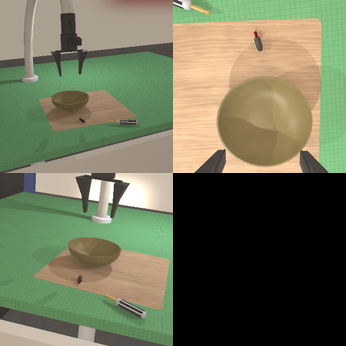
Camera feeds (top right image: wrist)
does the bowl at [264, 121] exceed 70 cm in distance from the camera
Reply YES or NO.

NO

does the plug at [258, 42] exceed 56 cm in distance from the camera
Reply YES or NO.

NO

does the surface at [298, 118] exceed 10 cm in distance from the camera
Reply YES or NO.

YES

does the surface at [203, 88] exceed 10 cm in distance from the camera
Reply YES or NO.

YES

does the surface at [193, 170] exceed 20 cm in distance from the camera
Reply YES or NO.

YES

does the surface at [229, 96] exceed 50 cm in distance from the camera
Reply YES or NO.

NO

